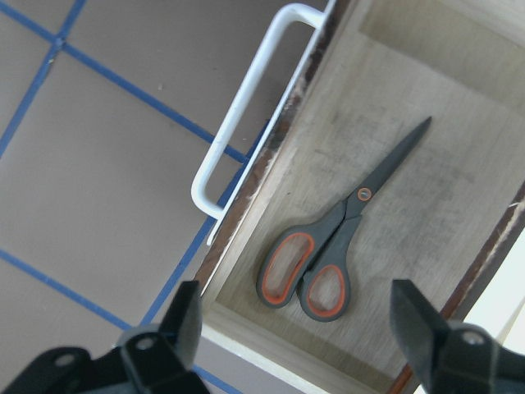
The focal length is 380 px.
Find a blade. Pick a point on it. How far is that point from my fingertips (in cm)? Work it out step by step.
Where the fingertips would meet: at (296, 289), depth ~ 15.9 cm
Blade: at (358, 200), depth ~ 30.5 cm
Forward = object depth - fingertip depth = 30.5 - 15.9 = 14.6 cm
Right of the fingertips ~ 5.9 cm
Down from the fingertips ~ -3.5 cm
Total distance = sqrt(forward**2 + right**2 + down**2) = sqrt(14.6**2 + 5.9**2 + (-3.5)**2) = 16.1 cm
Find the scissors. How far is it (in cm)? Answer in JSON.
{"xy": [308, 252], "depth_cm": 30.6}
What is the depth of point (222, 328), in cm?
28.0
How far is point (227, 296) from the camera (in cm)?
31.7
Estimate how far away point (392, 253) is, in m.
0.312
